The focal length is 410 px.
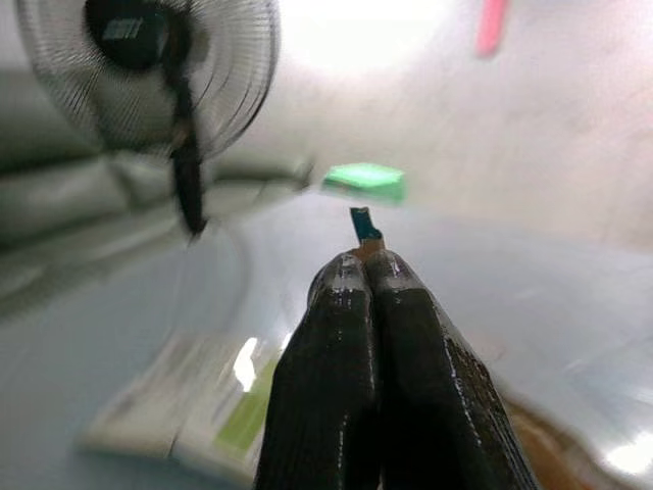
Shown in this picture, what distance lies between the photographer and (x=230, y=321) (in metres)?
0.36

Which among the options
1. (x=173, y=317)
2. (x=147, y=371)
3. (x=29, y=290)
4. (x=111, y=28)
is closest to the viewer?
(x=147, y=371)

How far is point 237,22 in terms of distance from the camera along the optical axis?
0.61 meters

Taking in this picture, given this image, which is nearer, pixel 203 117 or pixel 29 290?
pixel 203 117

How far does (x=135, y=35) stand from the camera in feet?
1.92

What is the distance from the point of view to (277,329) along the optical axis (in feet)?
1.17

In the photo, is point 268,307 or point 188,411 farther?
point 268,307

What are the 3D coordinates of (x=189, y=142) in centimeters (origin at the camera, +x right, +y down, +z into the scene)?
(-25.3, -18.4, 75.0)

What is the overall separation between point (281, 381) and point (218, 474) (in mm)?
203

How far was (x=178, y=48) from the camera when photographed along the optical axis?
614 millimetres

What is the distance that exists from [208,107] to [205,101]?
0.036 feet

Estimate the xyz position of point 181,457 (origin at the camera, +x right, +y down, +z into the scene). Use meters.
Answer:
(-0.078, 0.114, 0.219)

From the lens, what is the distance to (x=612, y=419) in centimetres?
28.1

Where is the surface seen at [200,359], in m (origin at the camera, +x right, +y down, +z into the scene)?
(-0.088, 0.080, 0.283)

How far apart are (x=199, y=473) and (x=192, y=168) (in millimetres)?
660

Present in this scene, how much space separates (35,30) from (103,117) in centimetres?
15.4

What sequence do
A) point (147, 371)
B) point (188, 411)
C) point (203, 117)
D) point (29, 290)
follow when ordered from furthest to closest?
point (29, 290) > point (203, 117) > point (147, 371) > point (188, 411)

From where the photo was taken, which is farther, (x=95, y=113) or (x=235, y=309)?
(x=95, y=113)

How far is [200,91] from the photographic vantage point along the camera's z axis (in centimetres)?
67.4

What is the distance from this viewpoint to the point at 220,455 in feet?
0.70

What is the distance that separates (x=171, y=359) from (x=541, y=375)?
279 mm

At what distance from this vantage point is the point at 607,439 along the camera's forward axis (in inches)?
10.34
